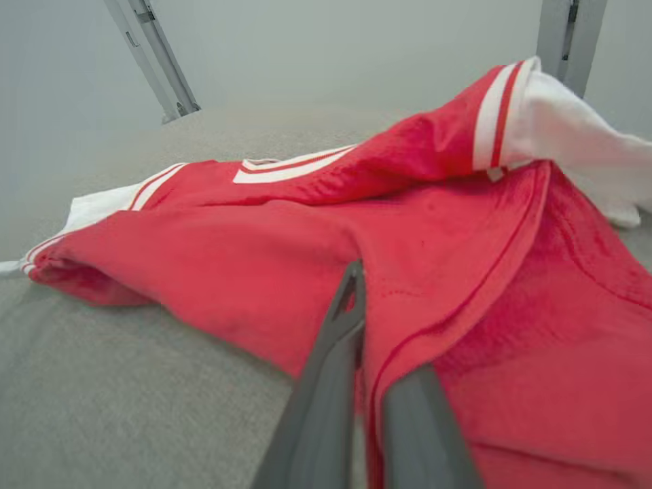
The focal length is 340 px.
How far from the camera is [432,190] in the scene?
172 millimetres

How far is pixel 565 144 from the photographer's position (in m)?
0.136

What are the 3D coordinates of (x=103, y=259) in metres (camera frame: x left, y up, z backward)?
(0.127, -0.009, -0.201)

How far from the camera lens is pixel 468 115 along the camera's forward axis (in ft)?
0.482

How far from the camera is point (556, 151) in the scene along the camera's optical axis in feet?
0.460

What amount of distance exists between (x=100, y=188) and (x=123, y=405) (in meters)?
0.289

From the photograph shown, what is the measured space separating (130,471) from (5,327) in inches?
7.21

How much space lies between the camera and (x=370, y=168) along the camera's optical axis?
0.582 feet

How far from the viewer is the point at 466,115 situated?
0.148 metres

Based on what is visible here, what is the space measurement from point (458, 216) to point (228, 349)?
13.3 cm

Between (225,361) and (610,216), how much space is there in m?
0.209

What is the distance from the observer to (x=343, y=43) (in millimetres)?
658

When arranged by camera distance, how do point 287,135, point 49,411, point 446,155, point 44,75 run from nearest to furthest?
point 446,155 → point 49,411 → point 287,135 → point 44,75

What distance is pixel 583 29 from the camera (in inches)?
16.58

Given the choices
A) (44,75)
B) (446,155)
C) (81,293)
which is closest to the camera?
(446,155)

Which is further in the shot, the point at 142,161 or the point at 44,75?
the point at 44,75

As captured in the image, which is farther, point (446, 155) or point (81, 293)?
point (81, 293)

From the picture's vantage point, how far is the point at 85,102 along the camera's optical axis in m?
0.822

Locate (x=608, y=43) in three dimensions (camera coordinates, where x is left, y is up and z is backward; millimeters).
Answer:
(-387, 277, -412)

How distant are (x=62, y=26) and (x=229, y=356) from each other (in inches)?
35.92

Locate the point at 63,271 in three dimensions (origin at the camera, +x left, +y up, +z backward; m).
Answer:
(0.176, -0.018, -0.236)

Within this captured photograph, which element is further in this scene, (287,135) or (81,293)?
(287,135)

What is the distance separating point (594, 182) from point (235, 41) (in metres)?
0.900
